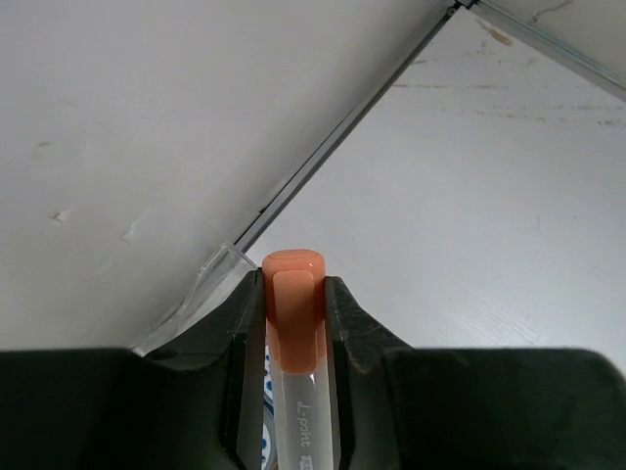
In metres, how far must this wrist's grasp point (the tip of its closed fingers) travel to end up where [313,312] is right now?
0.02

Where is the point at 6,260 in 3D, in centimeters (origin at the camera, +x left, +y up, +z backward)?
(17.7, -1.2, -21.7)

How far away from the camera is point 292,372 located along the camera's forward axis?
14.6 cm

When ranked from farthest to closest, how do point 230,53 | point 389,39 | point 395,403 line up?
point 389,39 → point 230,53 → point 395,403

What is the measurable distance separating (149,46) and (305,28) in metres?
0.14

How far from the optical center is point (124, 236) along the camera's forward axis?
0.933ft

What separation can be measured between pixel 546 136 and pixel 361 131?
19.0cm

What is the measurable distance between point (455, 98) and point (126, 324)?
408 millimetres

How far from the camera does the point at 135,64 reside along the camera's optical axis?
0.20m

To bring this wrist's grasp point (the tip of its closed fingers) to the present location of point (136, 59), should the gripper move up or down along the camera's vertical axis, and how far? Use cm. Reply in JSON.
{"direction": "up", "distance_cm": 11.2}

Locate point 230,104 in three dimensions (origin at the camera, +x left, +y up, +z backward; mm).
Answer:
(64, 102, -285)

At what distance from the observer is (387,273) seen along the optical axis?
37.2 cm

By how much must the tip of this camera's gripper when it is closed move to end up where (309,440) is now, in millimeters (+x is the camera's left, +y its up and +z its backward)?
(-3, -65, -6)

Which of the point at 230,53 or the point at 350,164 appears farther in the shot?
the point at 350,164

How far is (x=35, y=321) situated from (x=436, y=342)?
12.76 inches

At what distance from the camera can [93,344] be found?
1.127 feet

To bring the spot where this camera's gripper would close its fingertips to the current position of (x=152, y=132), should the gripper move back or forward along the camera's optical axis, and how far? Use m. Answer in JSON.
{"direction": "forward", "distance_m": 0.093}

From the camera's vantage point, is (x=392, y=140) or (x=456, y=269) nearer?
(x=456, y=269)

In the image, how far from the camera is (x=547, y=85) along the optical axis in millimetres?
404

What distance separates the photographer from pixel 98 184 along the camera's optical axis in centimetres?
23.4

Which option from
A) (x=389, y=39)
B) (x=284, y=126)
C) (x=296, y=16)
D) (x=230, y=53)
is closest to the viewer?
(x=230, y=53)

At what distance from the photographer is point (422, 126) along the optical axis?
0.40 metres

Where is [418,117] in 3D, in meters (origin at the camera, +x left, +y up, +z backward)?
(-0.109, 0.130, -0.406)

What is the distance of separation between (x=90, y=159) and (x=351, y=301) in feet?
0.62

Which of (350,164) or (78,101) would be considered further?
(350,164)

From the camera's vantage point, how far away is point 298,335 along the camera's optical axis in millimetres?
141

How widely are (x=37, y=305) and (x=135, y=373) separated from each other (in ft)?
0.91
